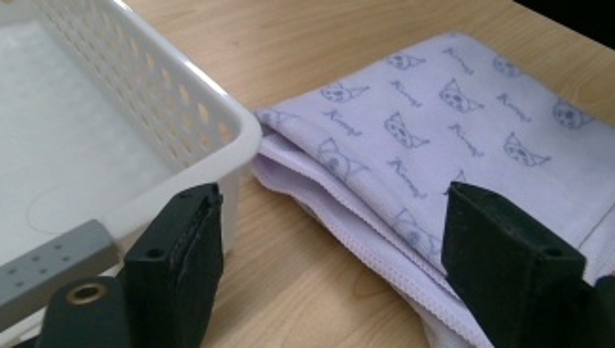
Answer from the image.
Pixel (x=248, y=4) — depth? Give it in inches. I'd say 15.1 inches.
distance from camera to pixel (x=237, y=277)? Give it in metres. 0.200 metres.
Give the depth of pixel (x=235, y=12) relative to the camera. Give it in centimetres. Maybe 37.1 centimetres.
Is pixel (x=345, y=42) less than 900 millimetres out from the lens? yes
